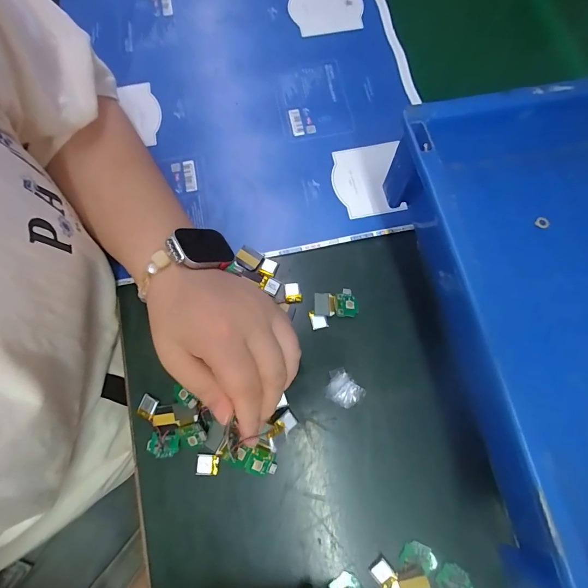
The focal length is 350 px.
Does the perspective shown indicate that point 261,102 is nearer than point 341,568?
No

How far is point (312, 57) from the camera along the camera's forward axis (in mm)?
385

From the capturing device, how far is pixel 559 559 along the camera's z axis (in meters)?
0.156

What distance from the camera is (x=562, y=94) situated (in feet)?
0.762

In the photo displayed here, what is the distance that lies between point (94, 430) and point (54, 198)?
0.209m

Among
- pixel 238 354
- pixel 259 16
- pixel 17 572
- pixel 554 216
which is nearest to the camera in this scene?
pixel 238 354

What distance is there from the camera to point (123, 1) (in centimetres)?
42.0

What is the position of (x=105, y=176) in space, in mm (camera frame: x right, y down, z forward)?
(-144, -90, 268)

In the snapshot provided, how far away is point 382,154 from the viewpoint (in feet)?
1.157

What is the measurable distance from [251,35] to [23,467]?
458 millimetres

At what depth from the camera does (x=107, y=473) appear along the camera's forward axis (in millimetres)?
330

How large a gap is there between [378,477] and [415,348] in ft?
0.347

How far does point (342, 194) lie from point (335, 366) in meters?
0.166

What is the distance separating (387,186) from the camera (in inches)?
10.76

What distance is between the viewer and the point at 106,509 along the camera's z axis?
364 mm

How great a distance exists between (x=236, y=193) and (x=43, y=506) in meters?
0.302

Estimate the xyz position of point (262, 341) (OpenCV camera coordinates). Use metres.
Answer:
(-0.020, 0.030, 0.224)

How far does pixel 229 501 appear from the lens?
282 mm

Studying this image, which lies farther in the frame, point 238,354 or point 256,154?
point 256,154

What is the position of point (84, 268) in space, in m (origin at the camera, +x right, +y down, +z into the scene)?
(-0.150, -0.019, 0.252)

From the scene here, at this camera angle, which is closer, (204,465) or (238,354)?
(238,354)

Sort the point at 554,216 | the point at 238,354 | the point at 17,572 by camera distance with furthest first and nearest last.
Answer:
the point at 17,572 → the point at 554,216 → the point at 238,354

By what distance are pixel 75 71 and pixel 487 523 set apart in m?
0.467
